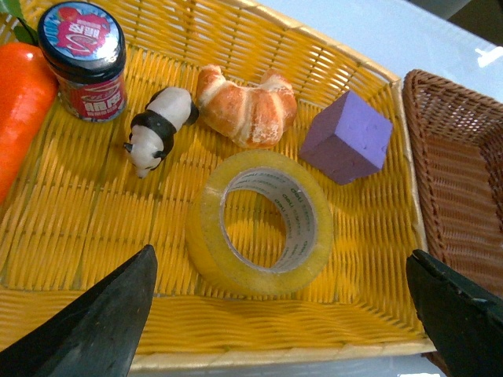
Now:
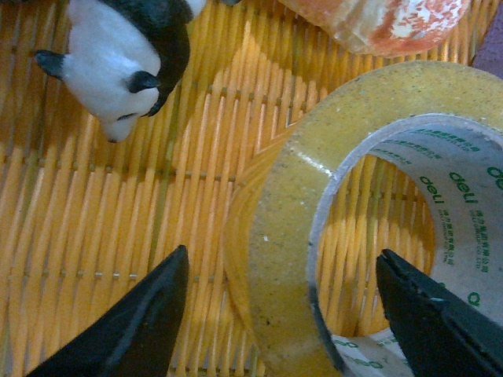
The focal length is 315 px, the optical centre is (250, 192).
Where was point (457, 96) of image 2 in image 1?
[271, 162]
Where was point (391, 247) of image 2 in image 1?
[265, 234]
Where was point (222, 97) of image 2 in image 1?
[184, 164]
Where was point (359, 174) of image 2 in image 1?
[248, 201]
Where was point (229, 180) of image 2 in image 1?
[186, 201]
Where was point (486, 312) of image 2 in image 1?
[297, 248]
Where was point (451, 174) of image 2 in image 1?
[283, 195]
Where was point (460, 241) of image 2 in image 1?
[292, 226]
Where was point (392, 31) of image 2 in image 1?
[253, 140]
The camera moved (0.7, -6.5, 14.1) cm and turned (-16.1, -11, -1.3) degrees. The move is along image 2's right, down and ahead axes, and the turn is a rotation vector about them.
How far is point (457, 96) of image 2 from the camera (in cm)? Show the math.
Same point in image 1: (271, 162)
Lens distortion: small
Corrected for the turn = (271, 162) rotated by (16.1, 11, 1.3) degrees = (339, 66)
Parallax in x = 339 − 457 = -118 px
Pixels from centre = 339 − 250 = 89 px
Depth = (focal length × move right − pixels from centre × move ahead) ÷ parallax = (315 × 0.7 − 89 × 14.1) ÷ (-118) = (220.5 − 1254.9) ÷ (-118) = -1034.4 ÷ (-118) = 8.8 cm
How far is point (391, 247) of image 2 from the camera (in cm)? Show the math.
Same point in image 1: (265, 234)
Lens distortion: small
Corrected for the turn = (265, 234) rotated by (16.1, 11, 1.3) degrees = (327, 146)
Parallax in y = 146 − 247 = -101 px
Pixels from centre = 146 − 192 = -46 px
Depth = (focal length × move down − pixels from centre × move ahead) ÷ parallax = (315 × (-6.5) − (-46) × 14.1) ÷ (-101) = (-2047.5 − (-648.6)) ÷ (-101) = -1398.9 ÷ (-101) = 13.9 cm
